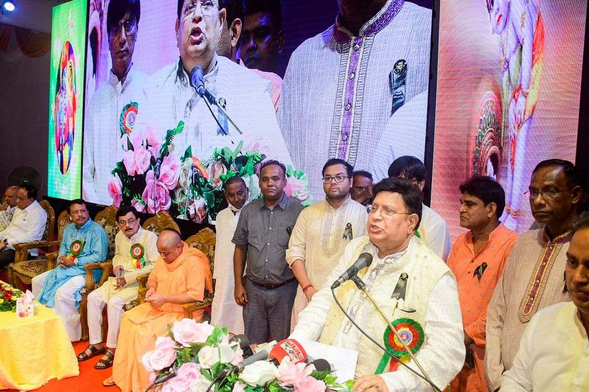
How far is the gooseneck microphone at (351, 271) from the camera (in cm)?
156.9
